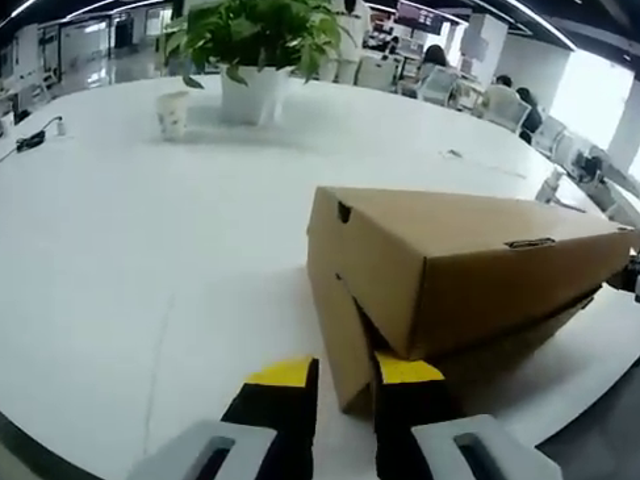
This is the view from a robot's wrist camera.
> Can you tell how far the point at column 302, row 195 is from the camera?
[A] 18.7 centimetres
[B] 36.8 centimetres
[B]
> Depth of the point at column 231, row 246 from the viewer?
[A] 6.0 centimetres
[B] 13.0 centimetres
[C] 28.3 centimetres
[C]
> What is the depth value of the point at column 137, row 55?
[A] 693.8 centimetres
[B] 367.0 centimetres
[B]
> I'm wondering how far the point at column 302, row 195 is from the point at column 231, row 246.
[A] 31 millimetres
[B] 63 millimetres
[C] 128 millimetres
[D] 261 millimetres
[C]
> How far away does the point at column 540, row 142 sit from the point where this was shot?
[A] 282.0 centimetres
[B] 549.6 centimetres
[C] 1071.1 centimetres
[A]
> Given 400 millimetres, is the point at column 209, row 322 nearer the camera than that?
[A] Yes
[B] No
[A]
